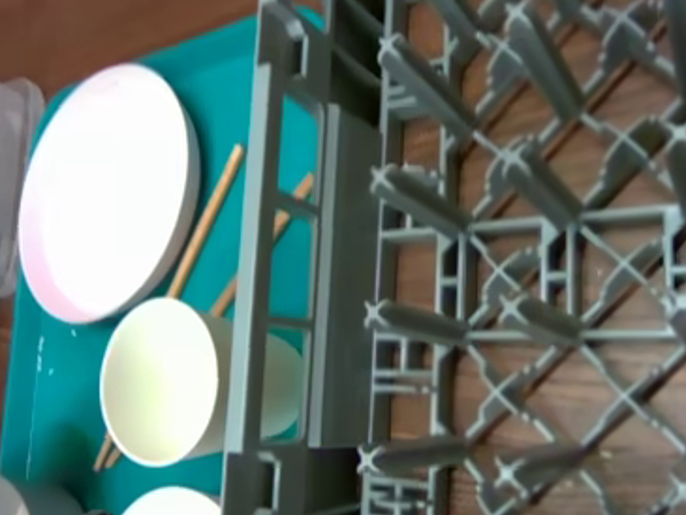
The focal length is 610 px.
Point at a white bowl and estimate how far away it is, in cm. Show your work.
Position in the image: (108, 205)
Opposite edges: (68, 322), (151, 70)
Size in the image = sqrt((151 - 68)^2 + (322 - 70)^2) = 265 px
Real size: about 18.6 cm
Depth = focal length * real size / size in the image = 610 * 18.6 / 265 = 42.8 cm
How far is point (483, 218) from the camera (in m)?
0.297
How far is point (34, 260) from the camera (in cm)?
45.7
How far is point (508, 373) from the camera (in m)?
0.286
